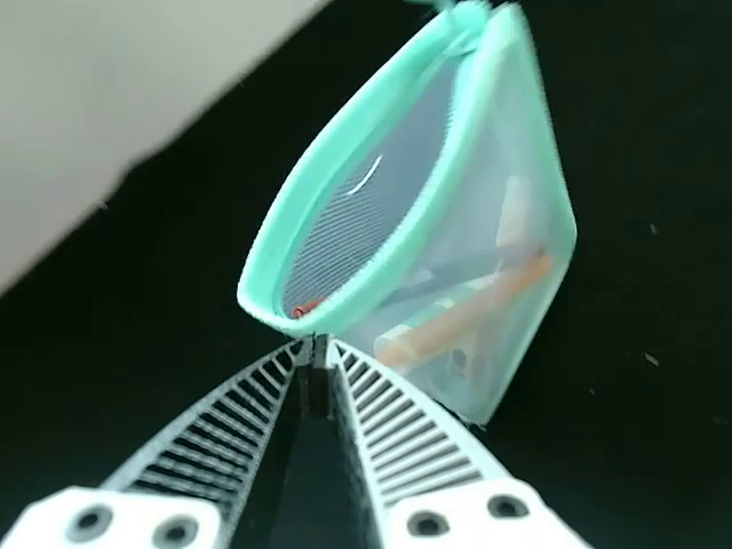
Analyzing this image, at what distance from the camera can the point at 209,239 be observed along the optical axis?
1.541 ft

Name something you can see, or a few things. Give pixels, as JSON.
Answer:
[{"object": "pouch", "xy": [458, 219]}]

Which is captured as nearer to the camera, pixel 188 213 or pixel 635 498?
pixel 635 498

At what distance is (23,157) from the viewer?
492 mm

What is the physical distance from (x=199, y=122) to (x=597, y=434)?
456 millimetres

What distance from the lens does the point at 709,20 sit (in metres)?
0.369

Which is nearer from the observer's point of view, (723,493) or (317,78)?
(723,493)

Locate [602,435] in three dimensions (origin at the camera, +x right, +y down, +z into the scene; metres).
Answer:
(0.135, 0.092, 0.297)

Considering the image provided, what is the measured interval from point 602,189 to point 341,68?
266 mm

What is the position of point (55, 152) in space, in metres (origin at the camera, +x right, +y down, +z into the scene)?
(-0.302, -0.118, 0.504)

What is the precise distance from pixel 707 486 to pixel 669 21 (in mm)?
320

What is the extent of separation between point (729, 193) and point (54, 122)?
54.9 cm

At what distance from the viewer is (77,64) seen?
1.504 ft

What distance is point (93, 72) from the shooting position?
0.471 m

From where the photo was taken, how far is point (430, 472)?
0.289 ft

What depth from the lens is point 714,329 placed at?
0.971ft

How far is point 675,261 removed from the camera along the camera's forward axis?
0.317 meters
